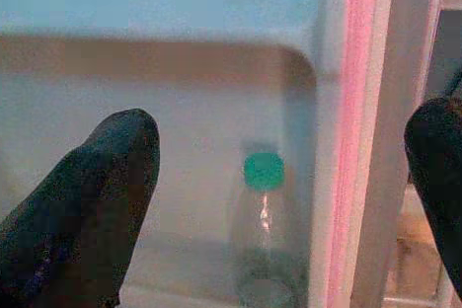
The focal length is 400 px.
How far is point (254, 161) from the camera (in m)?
0.27
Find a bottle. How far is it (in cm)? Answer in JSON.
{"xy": [269, 271], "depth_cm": 32.4}
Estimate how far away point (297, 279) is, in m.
0.31
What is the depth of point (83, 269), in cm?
6.3
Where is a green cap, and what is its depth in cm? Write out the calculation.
Location: (265, 175)
Opposite edges: (244, 171), (283, 171)
Size in the image = 283 − 244 = 39 px
Actual size ≈ 2.7 cm
Depth = focal length × actual size ÷ size in the image = 400 × 2.7 ÷ 39 = 27.7 cm
